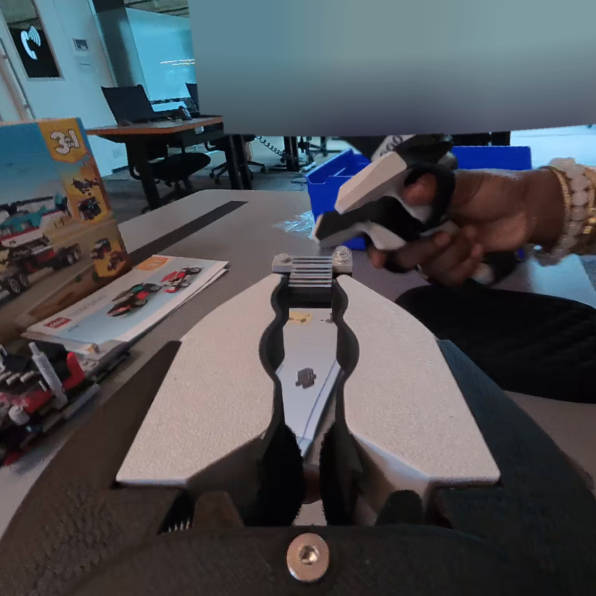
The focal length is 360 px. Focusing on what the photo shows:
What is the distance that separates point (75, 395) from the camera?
27.9cm

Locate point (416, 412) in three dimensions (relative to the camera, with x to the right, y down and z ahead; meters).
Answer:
(0.024, 0.023, 0.073)

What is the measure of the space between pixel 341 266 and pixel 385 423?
0.254 ft

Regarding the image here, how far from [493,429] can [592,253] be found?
0.950ft

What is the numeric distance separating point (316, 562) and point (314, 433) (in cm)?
19.8

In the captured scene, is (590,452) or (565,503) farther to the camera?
(590,452)

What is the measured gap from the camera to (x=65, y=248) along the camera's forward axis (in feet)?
1.38

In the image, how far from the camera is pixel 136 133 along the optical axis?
238.4 cm

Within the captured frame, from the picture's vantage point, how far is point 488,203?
25.5 cm

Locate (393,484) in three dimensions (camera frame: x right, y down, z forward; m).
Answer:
(0.018, 0.034, 0.065)

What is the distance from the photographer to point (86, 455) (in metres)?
0.07

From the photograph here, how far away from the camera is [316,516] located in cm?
19.4

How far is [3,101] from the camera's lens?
4.02m

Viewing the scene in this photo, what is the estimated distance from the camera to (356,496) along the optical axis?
0.650 ft

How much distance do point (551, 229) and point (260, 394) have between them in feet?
0.92

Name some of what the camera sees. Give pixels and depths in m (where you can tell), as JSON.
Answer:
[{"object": "clear round stud", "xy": [342, 254]}, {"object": "small grey grille assembly", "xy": [311, 271], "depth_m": 0.138}, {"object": "blue bin", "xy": [328, 177]}]

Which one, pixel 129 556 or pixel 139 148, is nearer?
pixel 129 556

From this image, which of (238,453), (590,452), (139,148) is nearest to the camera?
(238,453)
